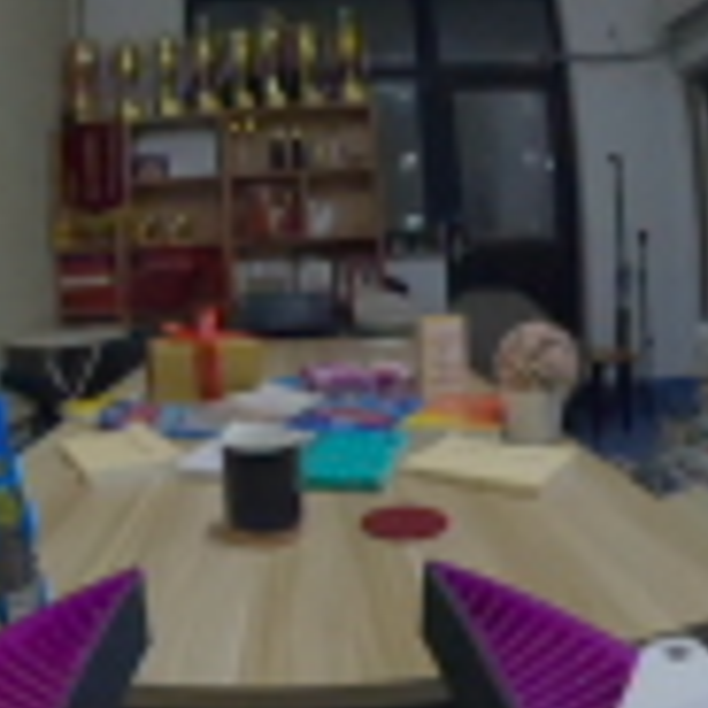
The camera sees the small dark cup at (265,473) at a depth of 627 millimetres.
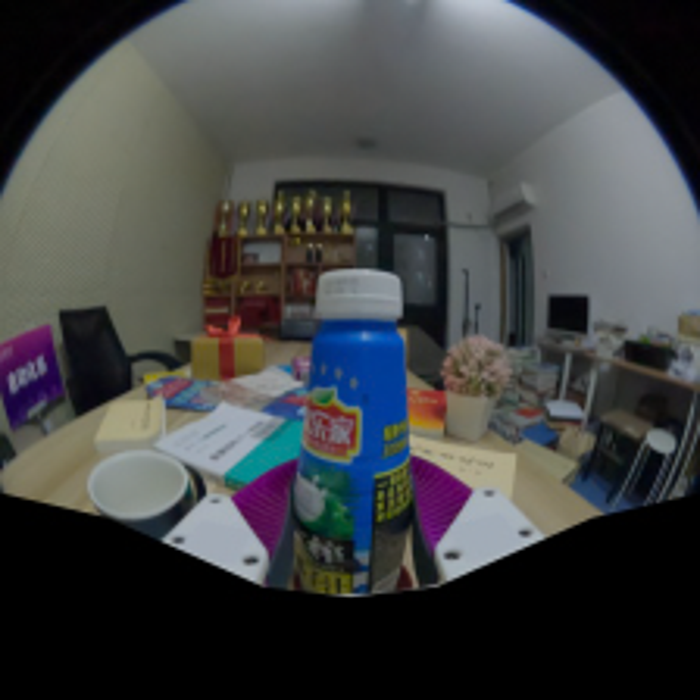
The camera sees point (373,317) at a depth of 94 millimetres.
